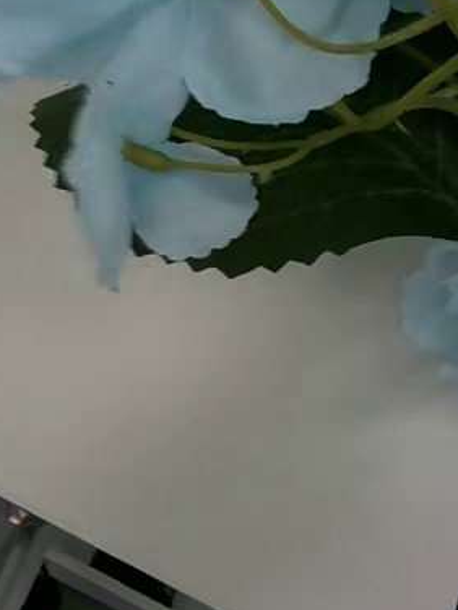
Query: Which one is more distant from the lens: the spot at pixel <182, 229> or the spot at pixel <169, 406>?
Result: The spot at pixel <169, 406>.
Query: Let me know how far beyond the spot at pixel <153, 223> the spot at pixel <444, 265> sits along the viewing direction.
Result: 2.6 in.
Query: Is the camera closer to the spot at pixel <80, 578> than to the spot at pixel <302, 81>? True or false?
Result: False.
